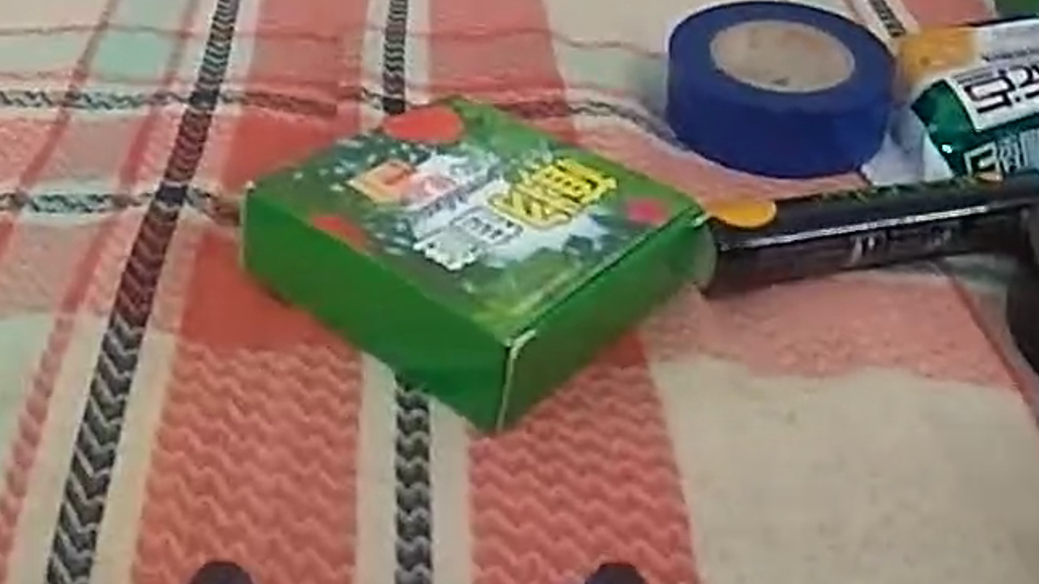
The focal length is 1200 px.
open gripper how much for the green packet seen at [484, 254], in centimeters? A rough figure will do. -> 6 cm
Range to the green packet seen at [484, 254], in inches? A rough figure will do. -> 8 in
